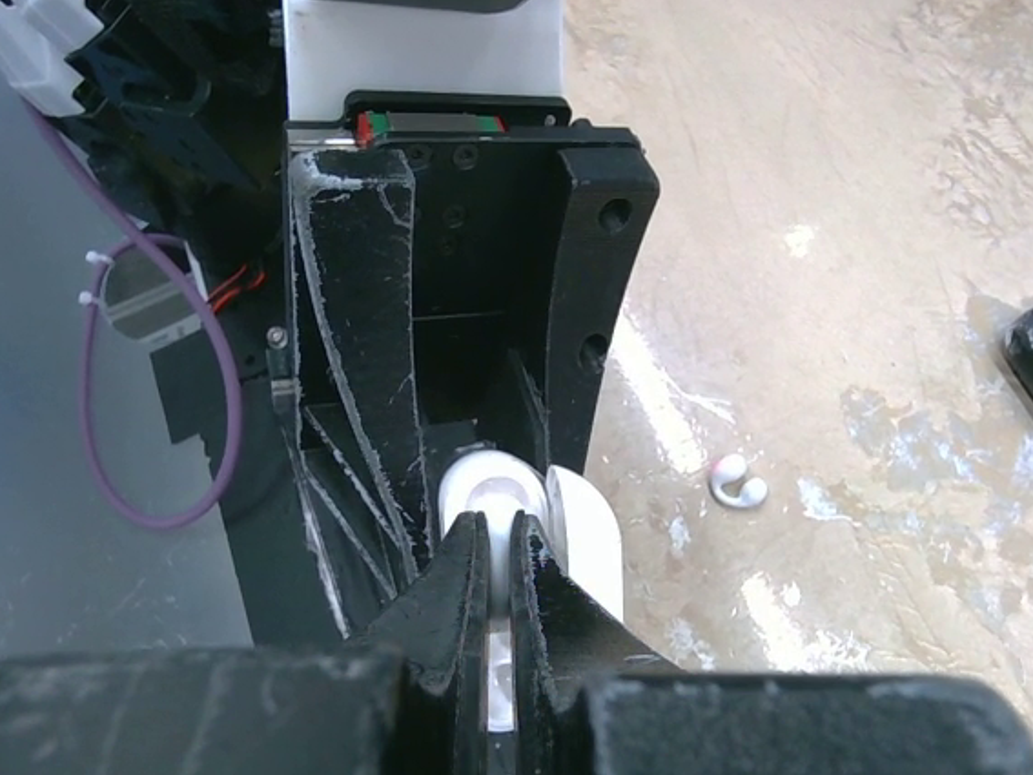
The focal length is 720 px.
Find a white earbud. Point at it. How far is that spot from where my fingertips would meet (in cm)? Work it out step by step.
Where the fingertips would meet: pixel (501, 529), depth ≈ 14.9 cm
White earbud: pixel (738, 491), depth ≈ 35.6 cm
Forward = object depth - fingertip depth = 35.6 - 14.9 = 20.7 cm
Right of the fingertips ≈ 11.6 cm
Down from the fingertips ≈ 0.6 cm
Total distance = √(forward² + right² + down²) = √(20.7² + 11.6² + 0.6²) = 23.7 cm
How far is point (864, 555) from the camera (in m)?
0.338
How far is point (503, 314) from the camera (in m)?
0.181
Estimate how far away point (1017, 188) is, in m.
0.383
